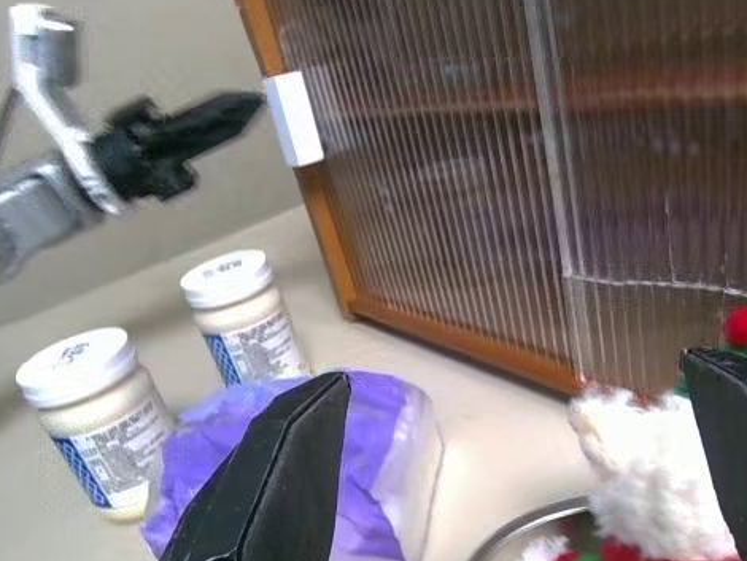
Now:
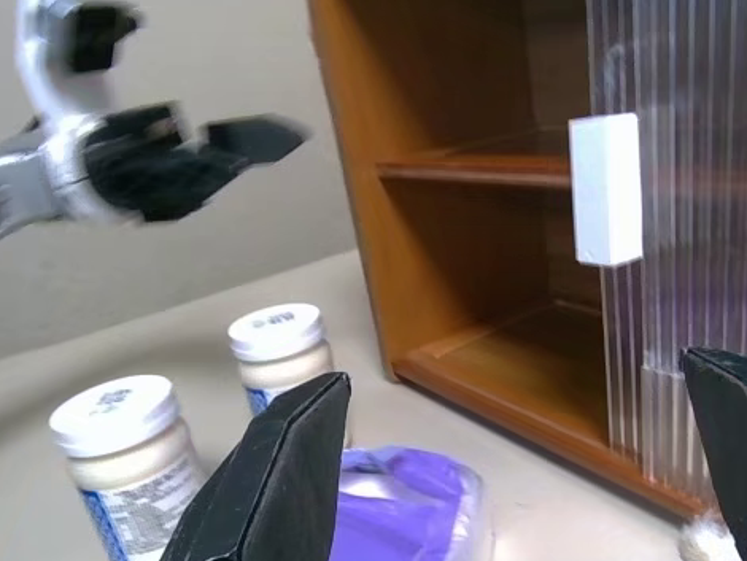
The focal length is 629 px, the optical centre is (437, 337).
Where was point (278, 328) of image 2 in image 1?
[228, 275]
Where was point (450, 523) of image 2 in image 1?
[391, 430]
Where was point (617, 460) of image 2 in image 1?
[551, 366]
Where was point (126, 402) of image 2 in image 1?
[86, 354]
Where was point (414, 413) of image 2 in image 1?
[369, 347]
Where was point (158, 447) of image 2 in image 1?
[122, 392]
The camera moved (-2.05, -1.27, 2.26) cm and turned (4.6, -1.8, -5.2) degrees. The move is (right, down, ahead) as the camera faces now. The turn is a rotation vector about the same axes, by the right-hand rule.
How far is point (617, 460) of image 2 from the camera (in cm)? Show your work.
Match in image 1: (551, 366)
Lens distortion: small
Corrected for the turn = (551, 366) rotated by (-4.6, 1.8, 5.2) degrees = (567, 428)
Shift in x = 567 - 617 = -50 px
Pixels from centre = 567 - 437 = 130 px
Depth = (focal length * move right - pixels from centre * move ahead) / shift = (629 * (-2.05) - 130 * 2.26) / (-50) = (-1289.45 - 293.8) / (-50) = -1583.25 / (-50) = 31.7 cm
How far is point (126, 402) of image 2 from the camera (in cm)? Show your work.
Match in image 1: (86, 354)
Lens distortion: small
Corrected for the turn = (86, 354) rotated by (-4.6, 1.8, 5.2) degrees = (108, 373)
Shift in y = 373 - 402 = -29 px
Pixels from centre = 373 - 337 = 36 px
Depth = (focal length * move down - pixels from centre * move ahead) / shift = (629 * (-1.27) - 36 * 2.26) / (-29) = (-798.83 - 81.36) / (-29) = -880.19 / (-29) = 30.4 cm
